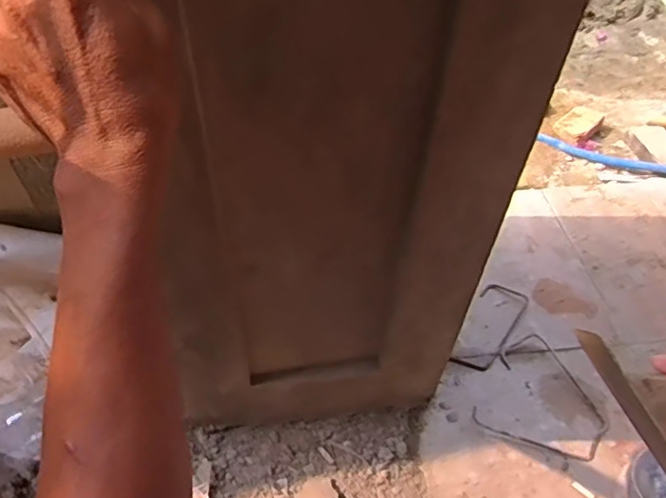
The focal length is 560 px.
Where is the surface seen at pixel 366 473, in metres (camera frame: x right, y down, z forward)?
(0.045, 0.302, 0.749)

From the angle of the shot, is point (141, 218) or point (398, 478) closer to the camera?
point (141, 218)

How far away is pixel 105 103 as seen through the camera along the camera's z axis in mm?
263

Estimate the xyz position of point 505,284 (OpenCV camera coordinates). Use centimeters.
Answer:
(30.7, 6.3, 99.3)

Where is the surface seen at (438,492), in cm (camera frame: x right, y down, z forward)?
(14.2, 32.9, 75.3)

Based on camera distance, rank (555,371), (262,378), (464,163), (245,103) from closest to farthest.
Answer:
(245,103) → (464,163) → (262,378) → (555,371)

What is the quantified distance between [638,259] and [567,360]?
0.982ft

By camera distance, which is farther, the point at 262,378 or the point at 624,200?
the point at 624,200

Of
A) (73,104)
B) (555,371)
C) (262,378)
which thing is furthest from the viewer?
(555,371)

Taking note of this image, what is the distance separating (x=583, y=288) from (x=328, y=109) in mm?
744

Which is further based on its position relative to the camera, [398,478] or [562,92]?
[562,92]

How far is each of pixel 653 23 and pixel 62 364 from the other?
7.371 ft

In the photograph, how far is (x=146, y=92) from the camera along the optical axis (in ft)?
0.878

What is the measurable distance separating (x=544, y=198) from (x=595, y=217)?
0.341ft

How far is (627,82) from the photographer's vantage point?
1.713 m

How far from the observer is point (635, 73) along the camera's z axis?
68.76 inches

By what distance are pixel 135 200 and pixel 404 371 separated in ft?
1.705

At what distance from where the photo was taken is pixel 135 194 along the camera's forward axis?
0.271 meters

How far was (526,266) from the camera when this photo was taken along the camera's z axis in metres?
1.027

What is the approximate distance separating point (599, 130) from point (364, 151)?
115.4cm

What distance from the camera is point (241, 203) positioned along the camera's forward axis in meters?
0.474

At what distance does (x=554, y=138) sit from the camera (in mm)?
1326

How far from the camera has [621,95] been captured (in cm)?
164.4
